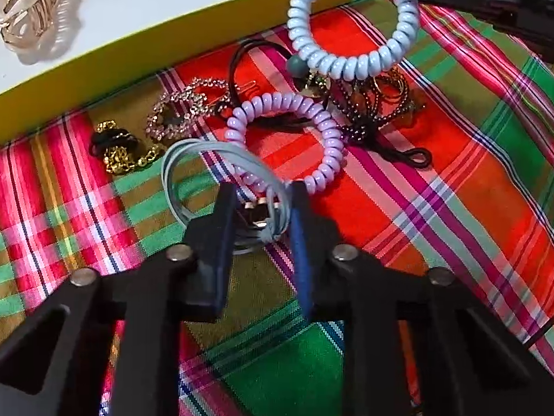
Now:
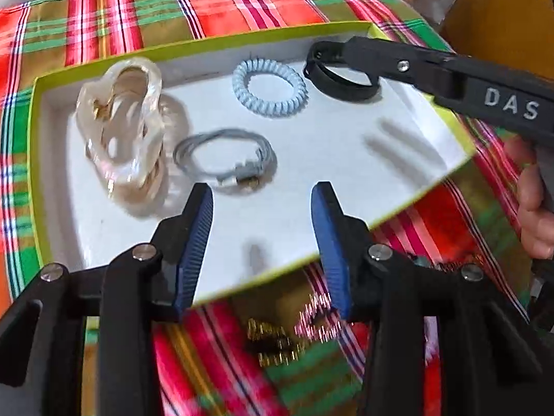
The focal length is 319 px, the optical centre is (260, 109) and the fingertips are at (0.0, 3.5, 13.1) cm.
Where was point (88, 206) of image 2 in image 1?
out of view
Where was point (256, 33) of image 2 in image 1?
out of view
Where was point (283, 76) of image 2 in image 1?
out of view
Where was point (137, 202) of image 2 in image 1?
[26, 47]
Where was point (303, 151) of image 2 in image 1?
out of view
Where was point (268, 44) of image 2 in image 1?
out of view
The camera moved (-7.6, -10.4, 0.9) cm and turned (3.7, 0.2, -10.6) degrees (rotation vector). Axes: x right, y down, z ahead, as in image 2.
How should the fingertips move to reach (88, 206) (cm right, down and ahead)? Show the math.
Same point in image 1: out of view, so can't triangulate
Depth: about 15.6 cm
Right of the camera: about -9.8 cm
Down from the camera: about 5.5 cm
Offset = (right, down, depth) - fingertips = (-9.8, 5.5, 15.6) - (0.0, 3.5, 13.1) = (-9.8, 2.0, 2.5) cm
Between the fingers? no
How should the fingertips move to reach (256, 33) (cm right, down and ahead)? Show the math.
Same point in image 1: out of view, so can't triangulate
Depth: about 23.1 cm
Right of the camera = (x - centre x) * depth / focal length = (256 - 260) * 23.1 / 319 = -0.3 cm
Down from the camera = (y - centre y) * depth / focal length = (33 - 109) * 23.1 / 319 = -5.5 cm
Offset = (right, down, depth) - fingertips = (-0.3, -5.5, 23.1) - (0.0, 3.5, 13.1) = (-0.3, -9.0, 10.0) cm
Between the fingers? no
